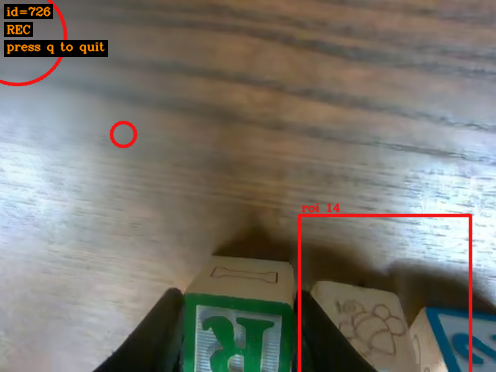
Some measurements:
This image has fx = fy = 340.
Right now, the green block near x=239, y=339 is 13 millimetres from the gripper tips.
